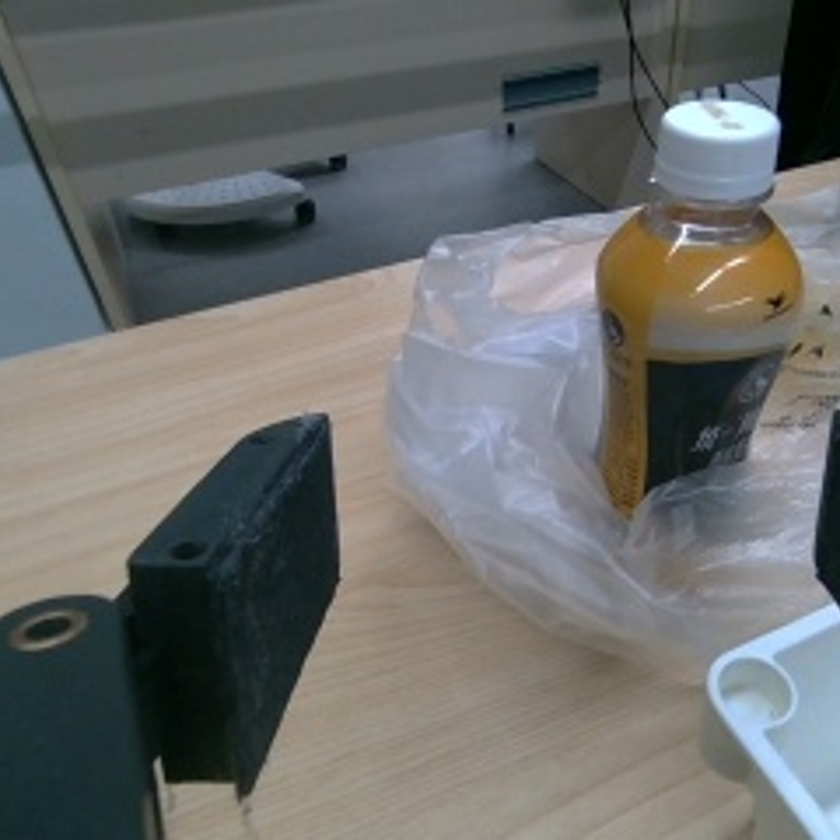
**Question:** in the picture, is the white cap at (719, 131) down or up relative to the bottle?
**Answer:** up

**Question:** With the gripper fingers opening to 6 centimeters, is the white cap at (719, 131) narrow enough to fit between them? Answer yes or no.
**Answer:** Yes

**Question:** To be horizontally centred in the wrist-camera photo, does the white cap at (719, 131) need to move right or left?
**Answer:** left

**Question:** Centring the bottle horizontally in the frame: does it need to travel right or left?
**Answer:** left

